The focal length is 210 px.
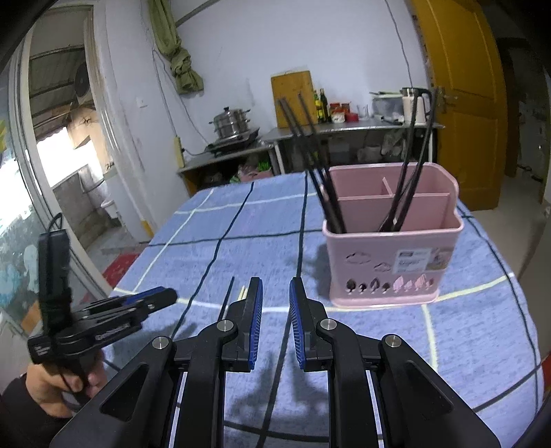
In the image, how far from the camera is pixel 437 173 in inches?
7.39

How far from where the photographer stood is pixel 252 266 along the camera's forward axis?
0.34 m

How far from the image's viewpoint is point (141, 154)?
1075 millimetres

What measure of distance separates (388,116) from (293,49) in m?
0.86

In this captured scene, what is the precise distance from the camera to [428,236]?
0.504ft

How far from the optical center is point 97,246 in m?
2.36

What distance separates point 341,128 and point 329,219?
45.29 inches

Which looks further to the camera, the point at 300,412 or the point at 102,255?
the point at 102,255

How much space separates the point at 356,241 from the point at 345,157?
145.3 cm

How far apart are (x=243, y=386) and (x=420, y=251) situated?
0.23 metres

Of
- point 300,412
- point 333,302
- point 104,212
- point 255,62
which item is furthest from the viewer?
point 104,212

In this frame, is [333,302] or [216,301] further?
[216,301]

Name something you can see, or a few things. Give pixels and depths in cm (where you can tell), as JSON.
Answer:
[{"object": "pink holder", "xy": [389, 262], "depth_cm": 18.3}, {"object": "orange door", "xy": [461, 86]}]

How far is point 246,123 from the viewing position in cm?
134.3

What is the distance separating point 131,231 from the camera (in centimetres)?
181.0

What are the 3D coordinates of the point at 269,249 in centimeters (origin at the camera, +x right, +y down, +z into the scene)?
(-0.8, 3.0, 36.3)

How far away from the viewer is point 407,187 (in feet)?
0.57

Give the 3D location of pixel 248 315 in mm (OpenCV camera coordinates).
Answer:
(-11, 36, 85)
